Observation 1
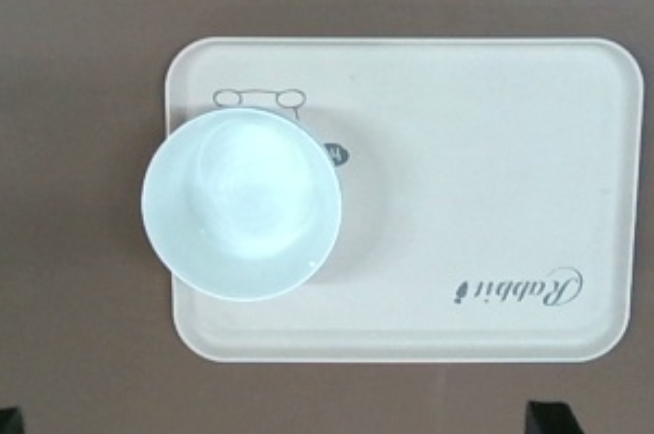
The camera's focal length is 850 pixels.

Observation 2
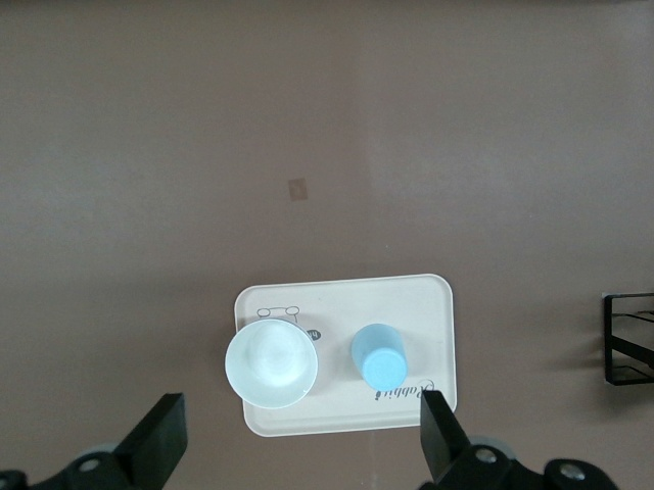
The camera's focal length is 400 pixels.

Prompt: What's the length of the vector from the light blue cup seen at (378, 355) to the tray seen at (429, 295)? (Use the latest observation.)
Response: Around 0.133 m, point to point.

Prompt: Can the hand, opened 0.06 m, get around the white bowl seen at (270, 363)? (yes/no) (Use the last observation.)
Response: No

